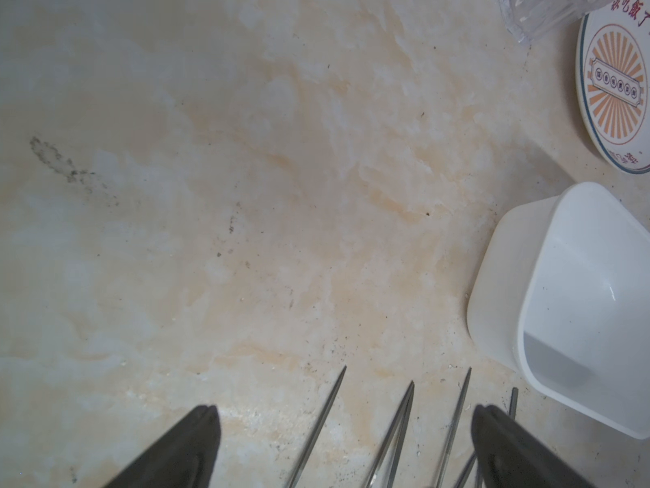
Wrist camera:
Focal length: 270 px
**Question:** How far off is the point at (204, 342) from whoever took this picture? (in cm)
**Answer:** The point at (204, 342) sits about 18.5 cm away.

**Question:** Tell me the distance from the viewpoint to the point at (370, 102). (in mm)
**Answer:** That's 220 mm.

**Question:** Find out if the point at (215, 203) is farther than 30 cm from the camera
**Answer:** no

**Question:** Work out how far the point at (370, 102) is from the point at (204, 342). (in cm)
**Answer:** Approximately 20.7 cm.

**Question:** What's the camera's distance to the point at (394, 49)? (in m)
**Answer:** It's about 0.226 m away.

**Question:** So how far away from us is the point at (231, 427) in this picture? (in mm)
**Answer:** Its depth is about 190 mm.

